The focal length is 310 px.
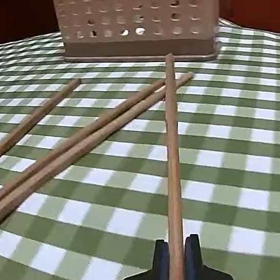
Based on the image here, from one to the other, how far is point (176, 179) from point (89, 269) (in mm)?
64

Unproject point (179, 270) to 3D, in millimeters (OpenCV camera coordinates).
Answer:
(15, 51, 113)

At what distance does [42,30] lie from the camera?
0.857 metres

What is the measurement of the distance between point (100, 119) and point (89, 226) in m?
0.096

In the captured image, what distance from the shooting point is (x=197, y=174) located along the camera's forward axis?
168 millimetres

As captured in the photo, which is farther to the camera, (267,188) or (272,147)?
(272,147)

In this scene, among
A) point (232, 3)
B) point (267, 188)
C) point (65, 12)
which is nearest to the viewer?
point (267, 188)

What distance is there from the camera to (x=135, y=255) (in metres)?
0.130

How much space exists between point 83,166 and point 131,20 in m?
0.183

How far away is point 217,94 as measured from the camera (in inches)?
9.49

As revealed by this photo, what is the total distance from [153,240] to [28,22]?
90.0 centimetres

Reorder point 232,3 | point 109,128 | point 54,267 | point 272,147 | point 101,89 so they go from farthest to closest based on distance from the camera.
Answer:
1. point 232,3
2. point 101,89
3. point 109,128
4. point 272,147
5. point 54,267

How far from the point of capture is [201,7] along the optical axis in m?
0.279

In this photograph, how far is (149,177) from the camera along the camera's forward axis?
17.1 cm

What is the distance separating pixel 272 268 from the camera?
0.363 feet

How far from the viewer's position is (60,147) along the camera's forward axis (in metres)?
0.202

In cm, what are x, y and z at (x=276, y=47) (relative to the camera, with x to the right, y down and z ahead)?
(15.3, -11.0, 32.4)

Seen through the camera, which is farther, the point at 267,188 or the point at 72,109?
the point at 72,109

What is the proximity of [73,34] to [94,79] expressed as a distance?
8.2 centimetres

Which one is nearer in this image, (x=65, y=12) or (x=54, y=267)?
(x=54, y=267)

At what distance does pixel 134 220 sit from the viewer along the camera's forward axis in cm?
14.6

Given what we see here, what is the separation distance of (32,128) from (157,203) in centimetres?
13.7

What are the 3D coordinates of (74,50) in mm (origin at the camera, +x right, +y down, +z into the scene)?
(-80, -108, 358)
